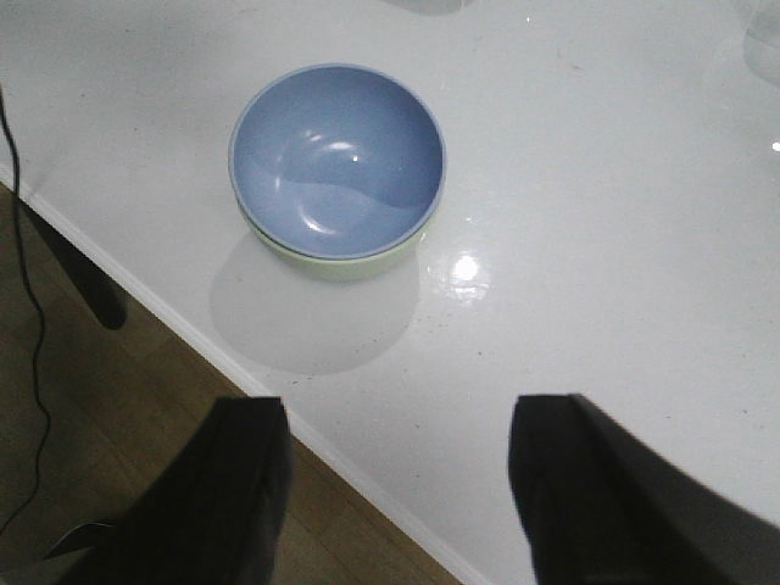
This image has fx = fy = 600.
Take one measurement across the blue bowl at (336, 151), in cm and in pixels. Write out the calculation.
True size: about 13.4 cm
Edges: (229, 162), (444, 162)
Size in the image = 444 - 229 = 215 px
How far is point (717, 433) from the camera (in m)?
0.368
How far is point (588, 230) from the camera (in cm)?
44.6
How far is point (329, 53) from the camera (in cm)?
54.1
